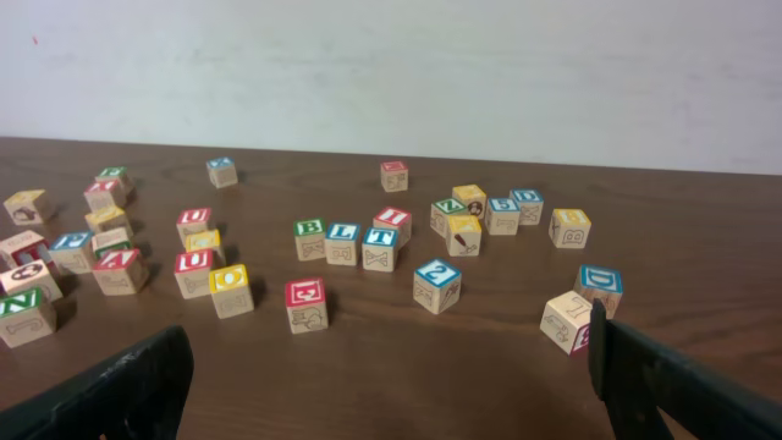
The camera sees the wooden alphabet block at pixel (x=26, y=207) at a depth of 44.9 cm.
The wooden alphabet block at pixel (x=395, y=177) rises 3.0 cm from the work surface.
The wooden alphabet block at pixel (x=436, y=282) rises 3.2 cm from the work surface.
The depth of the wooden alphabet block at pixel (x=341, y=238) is 37.9 cm.
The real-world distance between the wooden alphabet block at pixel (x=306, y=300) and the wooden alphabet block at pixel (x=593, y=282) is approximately 23.0 cm.
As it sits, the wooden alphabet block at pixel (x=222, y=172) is 3.2 cm tall.
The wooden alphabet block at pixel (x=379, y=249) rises 3.2 cm from the work surface.
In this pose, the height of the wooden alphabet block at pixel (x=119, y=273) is 3.2 cm.
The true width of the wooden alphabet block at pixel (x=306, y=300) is 2.9 cm.
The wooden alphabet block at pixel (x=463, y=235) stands 3.2 cm high.
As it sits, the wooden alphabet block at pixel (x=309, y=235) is 3.2 cm tall.
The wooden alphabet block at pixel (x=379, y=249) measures 3.1 cm across.
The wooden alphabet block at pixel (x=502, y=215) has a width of 3.6 cm.
